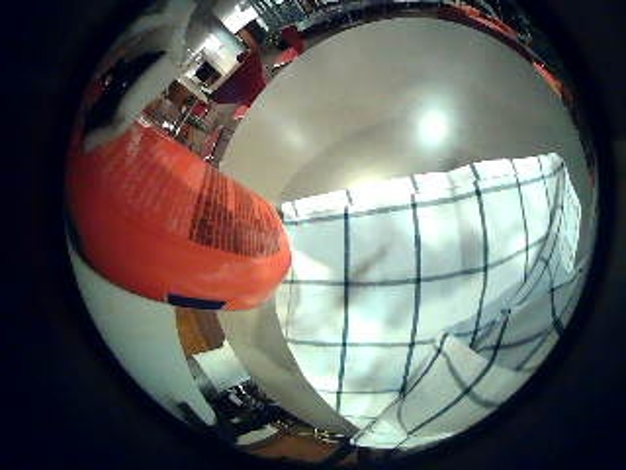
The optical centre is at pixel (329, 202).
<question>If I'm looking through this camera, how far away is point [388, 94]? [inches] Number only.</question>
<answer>6.1</answer>
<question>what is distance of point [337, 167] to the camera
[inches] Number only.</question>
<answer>5.8</answer>
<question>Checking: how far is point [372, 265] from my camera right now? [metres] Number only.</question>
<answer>0.105</answer>
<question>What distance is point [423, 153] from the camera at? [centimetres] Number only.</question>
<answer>11.8</answer>
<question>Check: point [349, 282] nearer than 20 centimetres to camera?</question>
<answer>yes</answer>
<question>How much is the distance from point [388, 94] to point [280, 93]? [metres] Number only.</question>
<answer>0.224</answer>
